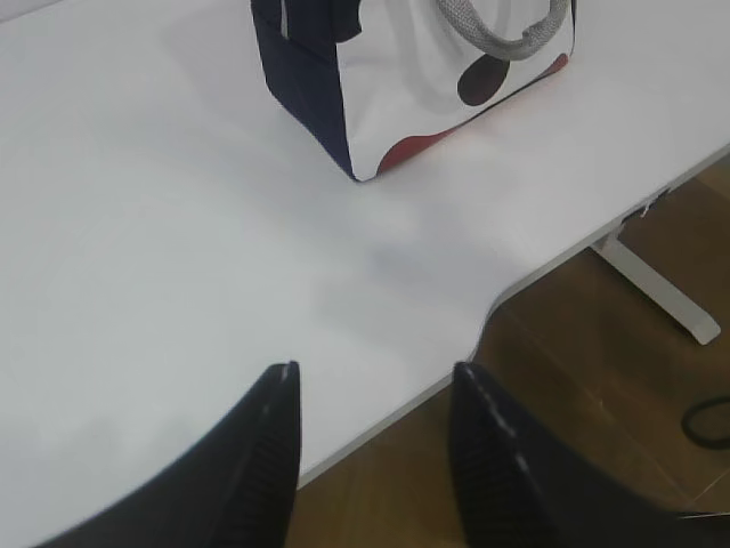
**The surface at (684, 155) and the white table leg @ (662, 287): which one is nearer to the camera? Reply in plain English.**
When the surface at (684, 155) and the white table leg @ (662, 287) are compared by distance to the camera, the closer is the surface at (684, 155).

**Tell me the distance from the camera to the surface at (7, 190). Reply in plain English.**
Measured from the camera, the surface at (7, 190) is 44.9 centimeters away.

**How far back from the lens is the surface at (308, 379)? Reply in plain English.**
The distance between the lens and the surface at (308, 379) is 33.5 centimeters.

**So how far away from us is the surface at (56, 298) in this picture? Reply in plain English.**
The z-distance from the camera to the surface at (56, 298) is 38.2 centimeters.

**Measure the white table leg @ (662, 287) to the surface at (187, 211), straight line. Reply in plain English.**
The straight-line distance between the white table leg @ (662, 287) and the surface at (187, 211) is 95.2 centimeters.

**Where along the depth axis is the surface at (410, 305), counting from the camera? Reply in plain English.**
Along the camera's viewing axis, the surface at (410, 305) is 36.1 centimeters out.

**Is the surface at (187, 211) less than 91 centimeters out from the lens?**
yep

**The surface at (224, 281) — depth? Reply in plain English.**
From where the picture was taken, the surface at (224, 281) is about 38.2 centimeters away.

